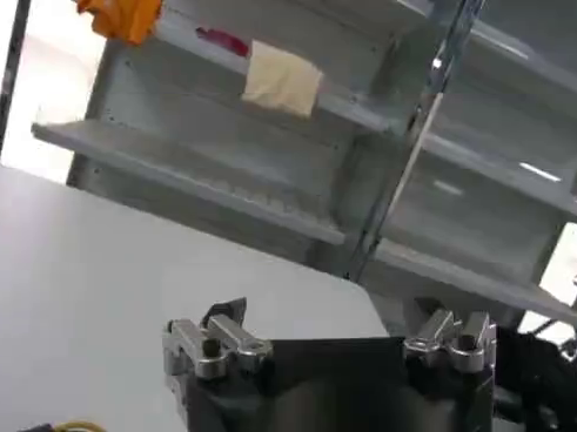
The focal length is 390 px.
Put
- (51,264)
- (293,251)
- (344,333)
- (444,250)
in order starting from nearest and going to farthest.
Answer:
(51,264), (344,333), (444,250), (293,251)

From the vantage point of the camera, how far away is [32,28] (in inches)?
62.25

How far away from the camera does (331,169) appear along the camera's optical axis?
4.936ft

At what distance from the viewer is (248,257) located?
0.58 m

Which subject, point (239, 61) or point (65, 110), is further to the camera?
point (65, 110)

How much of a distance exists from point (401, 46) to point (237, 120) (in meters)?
0.63

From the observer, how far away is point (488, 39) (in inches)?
38.12

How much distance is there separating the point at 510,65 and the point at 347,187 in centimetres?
66.6

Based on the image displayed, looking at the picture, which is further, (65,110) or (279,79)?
(65,110)

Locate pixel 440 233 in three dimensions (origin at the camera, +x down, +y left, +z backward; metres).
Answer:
(0.062, -0.550, -1.372)

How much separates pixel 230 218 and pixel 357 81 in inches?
27.79

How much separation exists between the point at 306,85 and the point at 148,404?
951 millimetres

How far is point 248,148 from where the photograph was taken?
1.48 m

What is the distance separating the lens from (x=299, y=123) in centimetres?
145.8

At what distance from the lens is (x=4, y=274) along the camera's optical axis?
0.35m

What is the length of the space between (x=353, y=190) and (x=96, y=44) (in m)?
1.15

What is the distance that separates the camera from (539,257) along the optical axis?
1.38 meters

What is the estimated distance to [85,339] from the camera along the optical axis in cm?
30.7

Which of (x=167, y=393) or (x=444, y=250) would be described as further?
(x=444, y=250)

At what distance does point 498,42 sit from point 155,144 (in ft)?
3.53

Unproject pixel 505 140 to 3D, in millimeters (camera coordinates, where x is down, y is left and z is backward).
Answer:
(-237, -681, -1171)

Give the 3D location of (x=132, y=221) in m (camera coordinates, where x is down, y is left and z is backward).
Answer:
(0.008, 0.214, -0.552)

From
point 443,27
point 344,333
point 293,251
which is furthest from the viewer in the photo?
point 293,251
